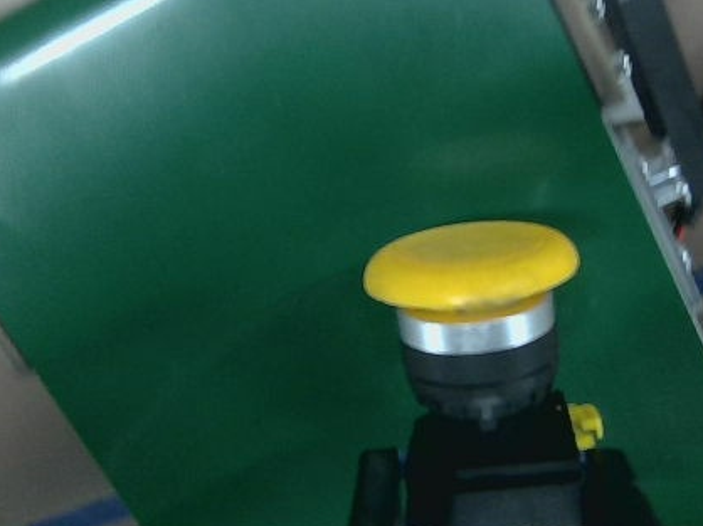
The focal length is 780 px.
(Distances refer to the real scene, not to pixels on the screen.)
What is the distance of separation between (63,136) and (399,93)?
0.076m

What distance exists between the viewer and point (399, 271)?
0.471 ft

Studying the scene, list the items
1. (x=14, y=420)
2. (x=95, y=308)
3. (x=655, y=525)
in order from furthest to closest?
1. (x=14, y=420)
2. (x=95, y=308)
3. (x=655, y=525)

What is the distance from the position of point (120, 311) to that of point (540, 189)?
4.06 inches

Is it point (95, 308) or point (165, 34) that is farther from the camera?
point (95, 308)

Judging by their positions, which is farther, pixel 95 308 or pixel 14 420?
pixel 14 420

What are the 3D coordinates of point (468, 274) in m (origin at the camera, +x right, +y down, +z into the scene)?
(0.021, 0.002, 0.137)

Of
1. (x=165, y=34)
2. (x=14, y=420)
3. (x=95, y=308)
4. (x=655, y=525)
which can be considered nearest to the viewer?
(x=655, y=525)

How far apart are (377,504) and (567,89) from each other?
0.093m

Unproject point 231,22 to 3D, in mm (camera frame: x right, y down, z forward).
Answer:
(-26, -52, 168)

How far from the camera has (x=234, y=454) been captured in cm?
20.2

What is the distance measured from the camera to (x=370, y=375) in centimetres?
19.0

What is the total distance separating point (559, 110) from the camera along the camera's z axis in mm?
164

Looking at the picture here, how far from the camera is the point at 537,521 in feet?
0.434

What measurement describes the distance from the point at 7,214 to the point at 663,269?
15.1 cm

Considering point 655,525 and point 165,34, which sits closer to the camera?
point 655,525

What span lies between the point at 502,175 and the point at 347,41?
45 mm

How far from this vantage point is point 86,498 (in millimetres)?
307

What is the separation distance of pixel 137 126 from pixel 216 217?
1.04 inches

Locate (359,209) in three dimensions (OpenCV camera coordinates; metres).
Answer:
(0.002, -0.012, 0.178)

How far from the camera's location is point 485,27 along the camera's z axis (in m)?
0.161

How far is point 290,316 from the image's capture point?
7.41 inches

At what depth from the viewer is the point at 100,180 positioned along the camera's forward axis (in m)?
0.183
